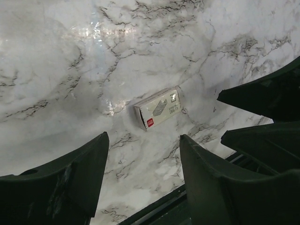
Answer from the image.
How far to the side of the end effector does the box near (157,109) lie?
right by 1.3 cm
